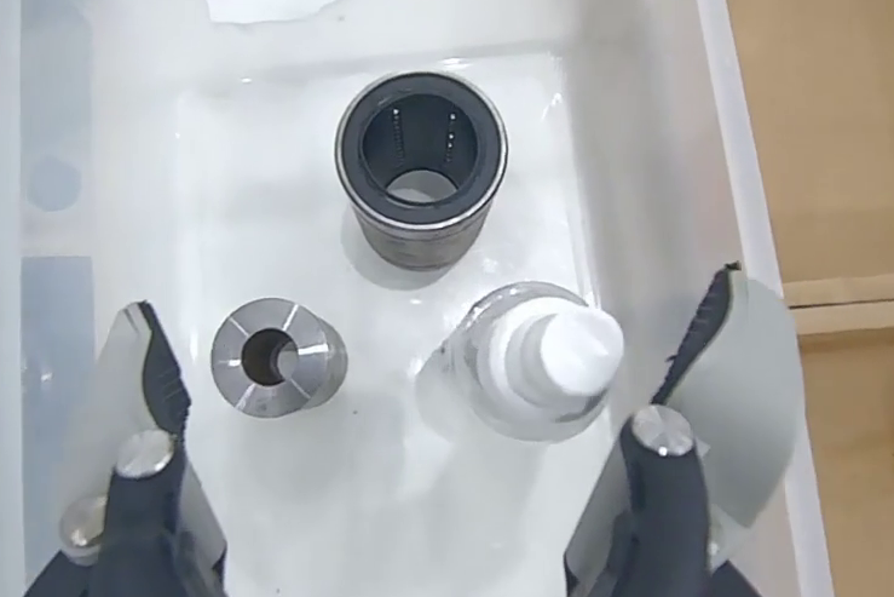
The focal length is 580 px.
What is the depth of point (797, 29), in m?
0.247
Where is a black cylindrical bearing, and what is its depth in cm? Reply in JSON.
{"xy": [422, 147], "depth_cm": 21.5}
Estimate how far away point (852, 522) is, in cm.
21.6
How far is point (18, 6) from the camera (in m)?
0.152
